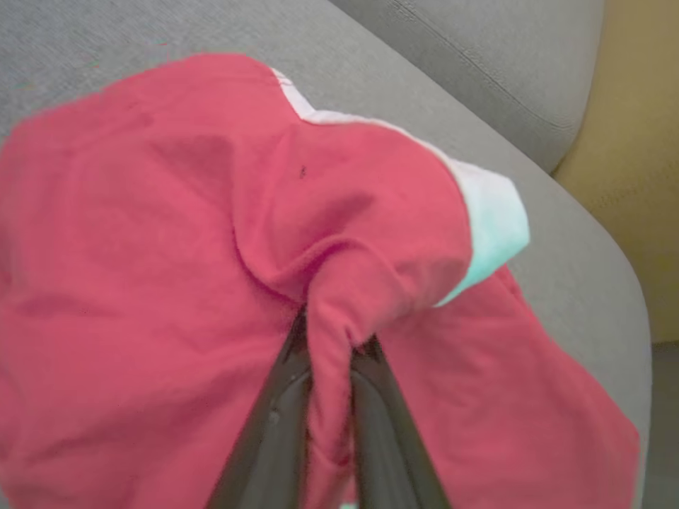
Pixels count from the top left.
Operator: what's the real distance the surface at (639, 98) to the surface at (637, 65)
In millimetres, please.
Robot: About 91 mm.
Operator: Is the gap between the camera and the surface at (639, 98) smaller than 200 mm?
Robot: No.
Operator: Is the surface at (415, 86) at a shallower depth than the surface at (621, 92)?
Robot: Yes.
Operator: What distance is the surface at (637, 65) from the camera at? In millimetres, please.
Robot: About 500 mm.
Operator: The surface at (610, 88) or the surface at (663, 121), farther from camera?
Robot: The surface at (610, 88).
